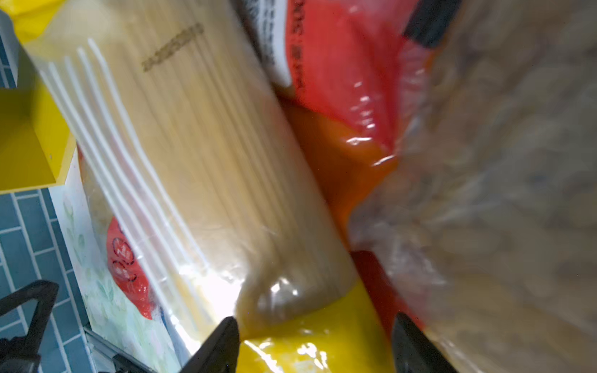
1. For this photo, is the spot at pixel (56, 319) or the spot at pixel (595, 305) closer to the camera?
the spot at pixel (595, 305)
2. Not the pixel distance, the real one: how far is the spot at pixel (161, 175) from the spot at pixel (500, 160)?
0.115 meters
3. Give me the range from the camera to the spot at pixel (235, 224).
0.087 meters
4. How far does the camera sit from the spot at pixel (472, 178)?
0.079 meters
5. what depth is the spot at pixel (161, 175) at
0.091 meters
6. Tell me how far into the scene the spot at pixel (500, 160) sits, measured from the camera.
0.075 meters
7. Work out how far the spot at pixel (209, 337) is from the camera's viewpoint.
0.082 meters
